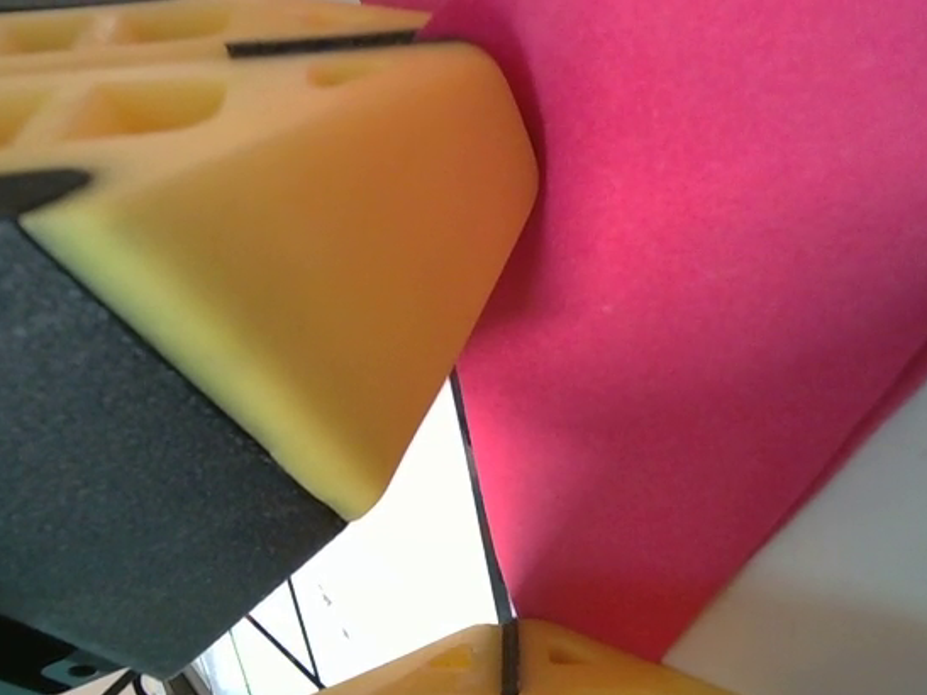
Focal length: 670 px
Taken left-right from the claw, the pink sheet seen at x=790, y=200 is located 2.0 centimeters right.
